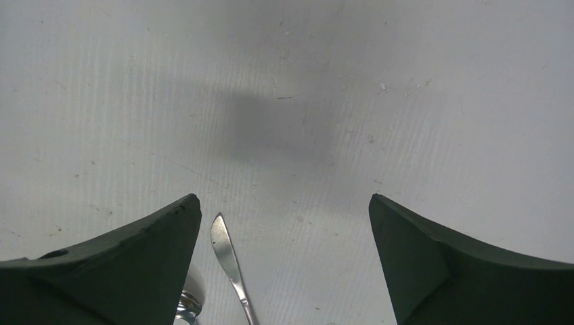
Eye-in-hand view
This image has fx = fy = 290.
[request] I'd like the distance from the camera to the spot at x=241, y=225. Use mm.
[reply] 221 mm
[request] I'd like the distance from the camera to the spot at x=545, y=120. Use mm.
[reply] 203 mm
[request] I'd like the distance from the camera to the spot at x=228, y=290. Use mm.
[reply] 236 mm
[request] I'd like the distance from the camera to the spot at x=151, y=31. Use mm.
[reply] 184 mm
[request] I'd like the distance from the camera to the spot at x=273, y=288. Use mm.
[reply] 237 mm
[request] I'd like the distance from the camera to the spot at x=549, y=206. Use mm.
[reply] 221 mm
